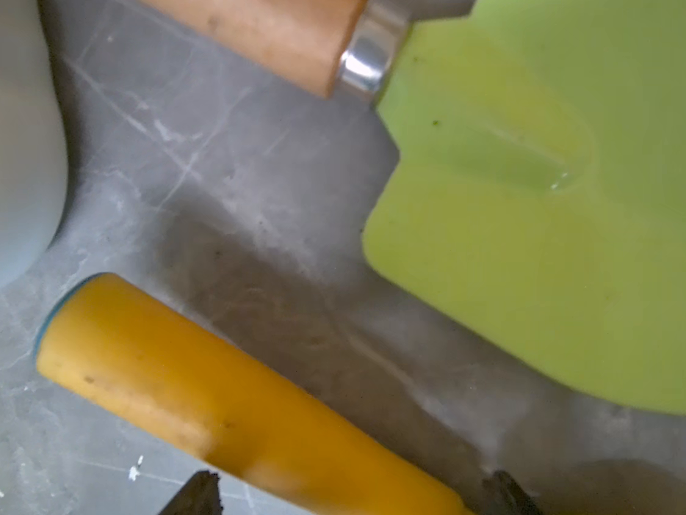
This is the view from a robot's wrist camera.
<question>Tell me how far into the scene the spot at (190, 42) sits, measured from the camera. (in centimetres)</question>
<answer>10.2 cm</answer>
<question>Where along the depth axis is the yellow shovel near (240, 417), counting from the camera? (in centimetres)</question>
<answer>8.7 cm</answer>
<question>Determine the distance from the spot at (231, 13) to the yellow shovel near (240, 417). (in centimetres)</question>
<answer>7.4 cm</answer>
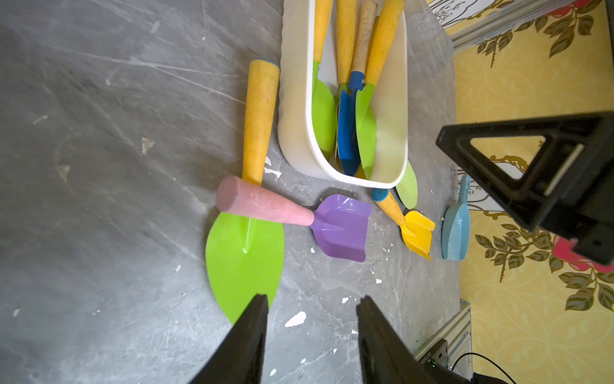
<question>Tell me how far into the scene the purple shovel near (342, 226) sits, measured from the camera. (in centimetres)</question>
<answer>27.5 cm</answer>
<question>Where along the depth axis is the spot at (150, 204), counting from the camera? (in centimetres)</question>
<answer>15.1 cm</answer>
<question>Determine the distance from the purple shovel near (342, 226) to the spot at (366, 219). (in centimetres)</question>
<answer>4.3 cm</answer>
